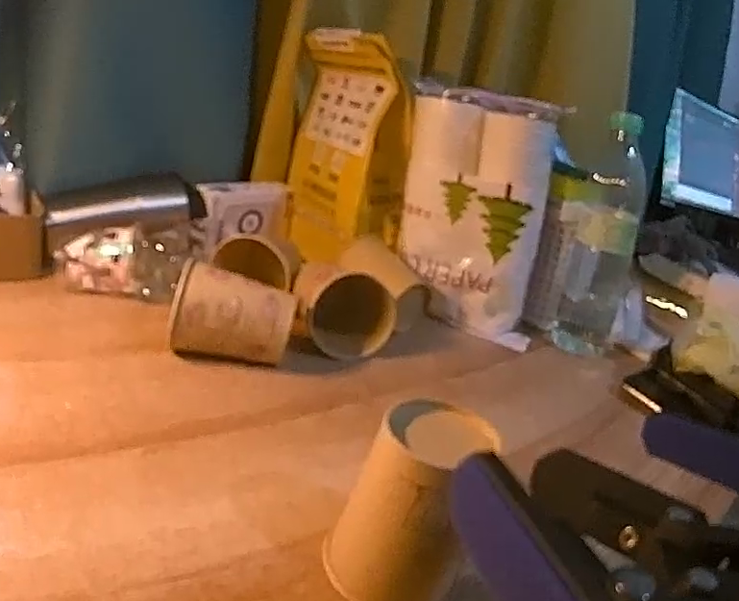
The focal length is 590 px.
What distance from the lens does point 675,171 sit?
1438 mm

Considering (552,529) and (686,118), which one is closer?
(552,529)

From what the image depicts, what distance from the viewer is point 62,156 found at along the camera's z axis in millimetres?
530

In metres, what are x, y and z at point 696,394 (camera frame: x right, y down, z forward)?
(0.316, 0.085, 0.494)

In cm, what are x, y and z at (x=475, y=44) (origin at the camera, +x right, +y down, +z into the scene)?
(17.4, -37.0, 81.3)

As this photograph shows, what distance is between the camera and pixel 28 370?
351 mm

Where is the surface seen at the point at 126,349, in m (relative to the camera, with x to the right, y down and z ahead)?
(-0.180, 0.037, 0.413)

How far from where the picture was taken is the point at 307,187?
2.169ft

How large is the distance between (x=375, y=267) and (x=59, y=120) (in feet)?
1.131

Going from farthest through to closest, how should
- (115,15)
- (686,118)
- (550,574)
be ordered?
(686,118)
(115,15)
(550,574)

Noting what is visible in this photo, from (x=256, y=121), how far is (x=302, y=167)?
0.086 m

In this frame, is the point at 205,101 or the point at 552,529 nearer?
the point at 552,529

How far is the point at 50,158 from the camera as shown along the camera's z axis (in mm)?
524

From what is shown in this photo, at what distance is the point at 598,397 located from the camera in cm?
50.2

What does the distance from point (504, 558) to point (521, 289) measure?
49.1 cm

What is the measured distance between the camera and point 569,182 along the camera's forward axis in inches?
21.81

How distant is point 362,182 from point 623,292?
0.956 ft

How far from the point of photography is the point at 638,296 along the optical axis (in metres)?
0.633

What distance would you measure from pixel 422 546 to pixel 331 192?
452 mm

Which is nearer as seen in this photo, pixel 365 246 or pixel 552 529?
pixel 552 529

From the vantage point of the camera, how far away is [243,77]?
633 mm

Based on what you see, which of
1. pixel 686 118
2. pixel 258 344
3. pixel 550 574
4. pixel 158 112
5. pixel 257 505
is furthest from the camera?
pixel 686 118

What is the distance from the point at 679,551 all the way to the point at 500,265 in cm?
44.9
